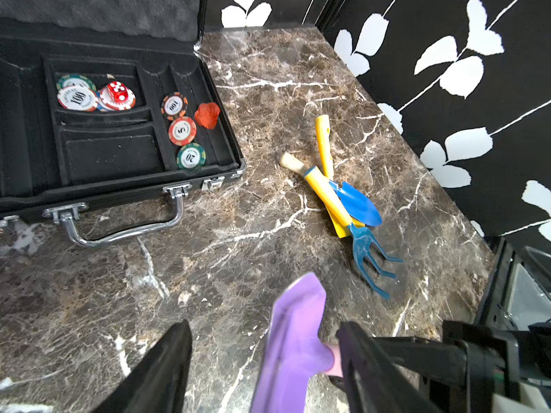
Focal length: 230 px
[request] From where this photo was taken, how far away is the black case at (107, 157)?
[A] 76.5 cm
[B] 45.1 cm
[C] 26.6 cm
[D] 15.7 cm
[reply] [C] 26.6 cm
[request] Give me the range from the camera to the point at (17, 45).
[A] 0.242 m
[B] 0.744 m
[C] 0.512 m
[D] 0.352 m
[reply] [A] 0.242 m
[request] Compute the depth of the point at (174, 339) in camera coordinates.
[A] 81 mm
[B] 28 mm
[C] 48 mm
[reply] [A] 81 mm
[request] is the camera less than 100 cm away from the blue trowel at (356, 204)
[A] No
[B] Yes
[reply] [B] Yes
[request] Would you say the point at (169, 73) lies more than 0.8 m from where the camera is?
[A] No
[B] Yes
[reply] [A] No
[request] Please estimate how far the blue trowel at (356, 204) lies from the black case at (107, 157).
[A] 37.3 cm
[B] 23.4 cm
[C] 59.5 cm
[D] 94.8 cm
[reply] [A] 37.3 cm
